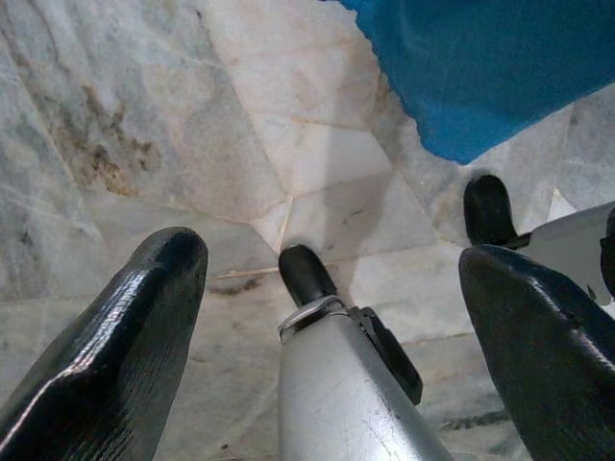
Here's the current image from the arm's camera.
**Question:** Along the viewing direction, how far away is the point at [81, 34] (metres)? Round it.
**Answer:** 0.61

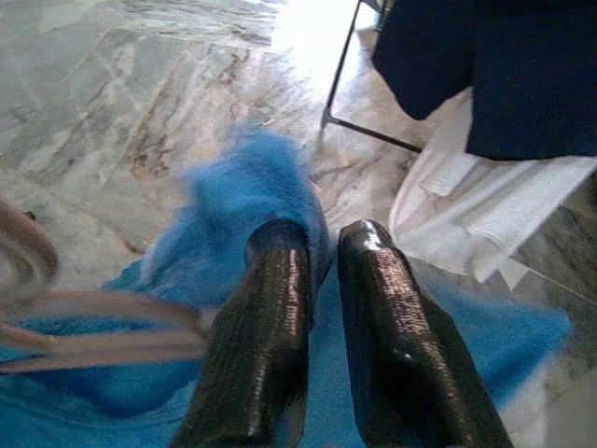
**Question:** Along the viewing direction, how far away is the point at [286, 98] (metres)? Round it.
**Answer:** 1.30

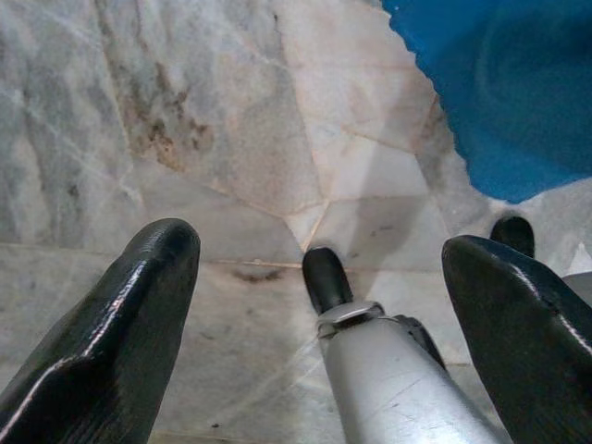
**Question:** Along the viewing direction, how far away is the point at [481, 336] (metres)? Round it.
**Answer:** 0.08

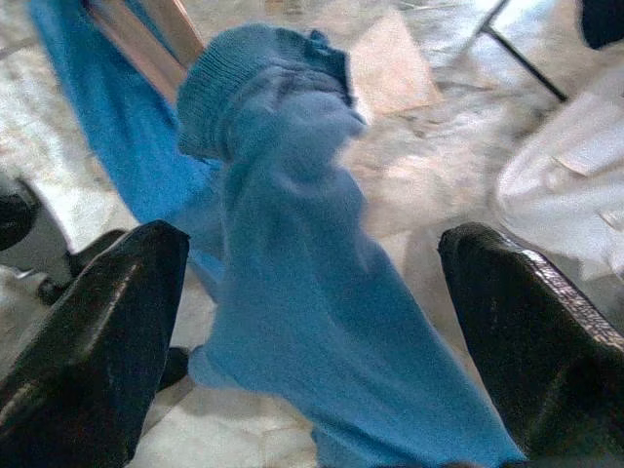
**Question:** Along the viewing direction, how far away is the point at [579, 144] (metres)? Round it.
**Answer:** 0.70

